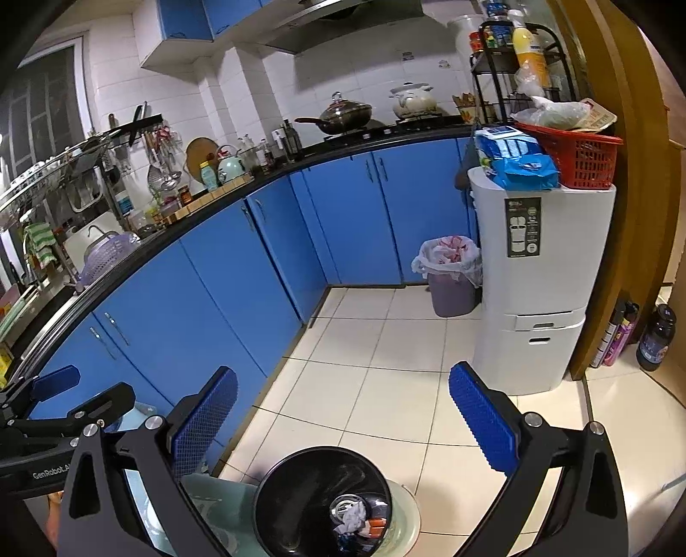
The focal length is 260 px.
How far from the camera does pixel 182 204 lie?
1162 millimetres

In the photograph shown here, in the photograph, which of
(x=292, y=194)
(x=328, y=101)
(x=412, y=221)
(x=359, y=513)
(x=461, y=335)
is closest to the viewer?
(x=359, y=513)

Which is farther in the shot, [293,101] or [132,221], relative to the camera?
[293,101]

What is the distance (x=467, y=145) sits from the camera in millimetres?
867

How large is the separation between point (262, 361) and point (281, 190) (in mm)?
810

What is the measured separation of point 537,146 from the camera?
1.125 ft

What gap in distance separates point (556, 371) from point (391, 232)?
960mm

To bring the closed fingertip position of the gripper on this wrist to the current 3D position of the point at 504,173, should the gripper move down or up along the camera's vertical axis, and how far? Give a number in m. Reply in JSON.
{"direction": "up", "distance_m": 0.245}

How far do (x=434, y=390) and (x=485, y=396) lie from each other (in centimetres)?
91.3

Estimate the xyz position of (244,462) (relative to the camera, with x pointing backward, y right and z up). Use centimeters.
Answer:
(-80.9, -37.8, -66.0)

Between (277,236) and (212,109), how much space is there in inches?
42.62

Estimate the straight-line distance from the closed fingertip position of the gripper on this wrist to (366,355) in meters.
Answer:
1.033

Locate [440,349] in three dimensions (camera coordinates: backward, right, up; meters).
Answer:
(-1.028, 0.405, -0.243)

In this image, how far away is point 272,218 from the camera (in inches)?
44.71

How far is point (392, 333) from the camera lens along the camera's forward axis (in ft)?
3.904

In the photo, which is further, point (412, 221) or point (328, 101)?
point (328, 101)

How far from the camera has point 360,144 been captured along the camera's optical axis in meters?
1.058

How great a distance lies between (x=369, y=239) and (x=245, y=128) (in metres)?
1.111

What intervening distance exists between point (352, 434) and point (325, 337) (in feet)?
1.827

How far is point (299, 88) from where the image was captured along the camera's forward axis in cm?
136.9

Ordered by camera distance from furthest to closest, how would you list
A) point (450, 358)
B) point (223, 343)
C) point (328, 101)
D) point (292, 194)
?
point (328, 101)
point (292, 194)
point (450, 358)
point (223, 343)

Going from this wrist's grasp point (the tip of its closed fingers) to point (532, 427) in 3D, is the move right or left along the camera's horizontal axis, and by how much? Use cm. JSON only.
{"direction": "right", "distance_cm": 5.8}

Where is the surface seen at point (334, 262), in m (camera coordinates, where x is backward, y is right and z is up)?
(-1.502, -0.046, 0.167)

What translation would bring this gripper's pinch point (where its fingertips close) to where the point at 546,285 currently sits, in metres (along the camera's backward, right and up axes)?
(-0.352, 0.472, 0.051)

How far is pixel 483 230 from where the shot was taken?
524 millimetres

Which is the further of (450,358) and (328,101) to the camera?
(328,101)

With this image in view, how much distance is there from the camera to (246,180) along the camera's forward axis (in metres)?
1.014
